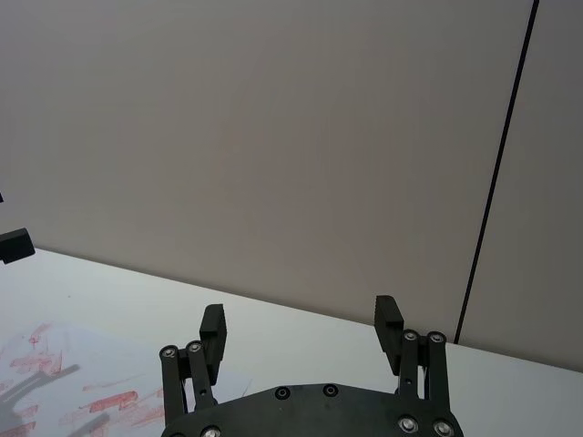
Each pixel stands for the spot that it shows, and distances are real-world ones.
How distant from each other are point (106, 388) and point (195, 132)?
317 millimetres

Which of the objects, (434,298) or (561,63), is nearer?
(561,63)

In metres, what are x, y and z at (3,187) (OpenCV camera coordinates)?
(-0.496, -0.054, 0.605)

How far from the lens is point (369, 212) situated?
444 mm

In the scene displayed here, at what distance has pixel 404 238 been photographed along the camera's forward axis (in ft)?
1.45

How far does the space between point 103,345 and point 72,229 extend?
0.26m

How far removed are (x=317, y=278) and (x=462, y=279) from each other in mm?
182

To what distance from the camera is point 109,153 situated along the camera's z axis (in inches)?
20.74

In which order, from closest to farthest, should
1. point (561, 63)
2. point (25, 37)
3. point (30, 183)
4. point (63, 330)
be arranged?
1. point (561, 63)
2. point (63, 330)
3. point (25, 37)
4. point (30, 183)

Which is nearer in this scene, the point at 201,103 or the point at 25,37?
the point at 201,103

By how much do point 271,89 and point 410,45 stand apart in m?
0.17

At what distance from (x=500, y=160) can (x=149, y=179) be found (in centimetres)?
45.5

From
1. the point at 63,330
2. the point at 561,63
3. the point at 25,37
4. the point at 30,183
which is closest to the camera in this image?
the point at 561,63

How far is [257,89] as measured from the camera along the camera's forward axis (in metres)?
0.44

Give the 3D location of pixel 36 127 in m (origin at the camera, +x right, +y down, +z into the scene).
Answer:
(-0.399, -0.143, 0.550)

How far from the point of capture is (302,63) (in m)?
0.42

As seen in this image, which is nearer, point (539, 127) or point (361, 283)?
point (539, 127)

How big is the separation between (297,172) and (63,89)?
370 millimetres

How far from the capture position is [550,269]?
0.40m

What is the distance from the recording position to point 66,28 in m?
0.48

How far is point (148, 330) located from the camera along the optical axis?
43.7 cm

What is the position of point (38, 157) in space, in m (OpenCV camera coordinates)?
(-0.406, -0.099, 0.565)

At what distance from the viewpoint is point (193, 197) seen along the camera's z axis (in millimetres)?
507
